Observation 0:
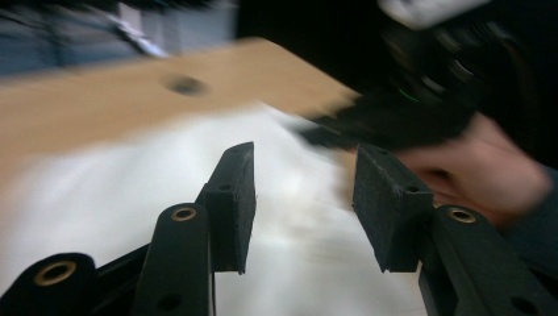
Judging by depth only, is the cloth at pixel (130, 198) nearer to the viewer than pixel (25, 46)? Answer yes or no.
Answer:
yes
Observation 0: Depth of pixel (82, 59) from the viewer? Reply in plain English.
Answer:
146.4 cm, roughly.
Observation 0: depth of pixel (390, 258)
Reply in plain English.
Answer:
I'd estimate 8.0 cm.
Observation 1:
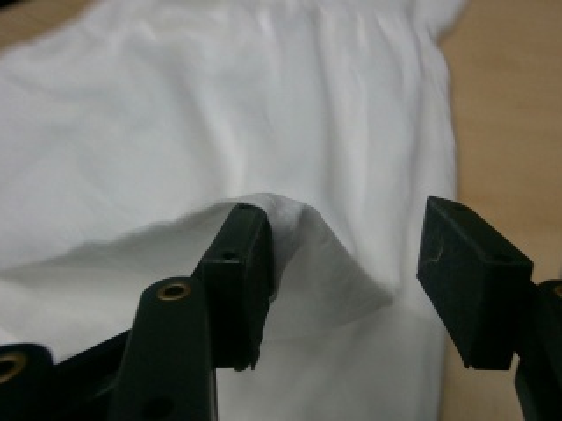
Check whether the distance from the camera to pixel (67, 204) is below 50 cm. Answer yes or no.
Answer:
yes
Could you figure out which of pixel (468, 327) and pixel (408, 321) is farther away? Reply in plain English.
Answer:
Pixel (408, 321) is the farther one.
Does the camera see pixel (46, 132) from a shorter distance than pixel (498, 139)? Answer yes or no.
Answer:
no
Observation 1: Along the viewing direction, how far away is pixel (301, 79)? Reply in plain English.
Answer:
30.5 cm.
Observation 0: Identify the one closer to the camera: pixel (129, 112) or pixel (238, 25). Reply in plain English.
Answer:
That would be pixel (129, 112).
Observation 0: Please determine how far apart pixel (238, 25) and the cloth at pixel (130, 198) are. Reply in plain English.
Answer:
Close to 135.8 cm.
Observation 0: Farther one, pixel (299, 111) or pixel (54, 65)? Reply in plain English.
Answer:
The more distant is pixel (54, 65).
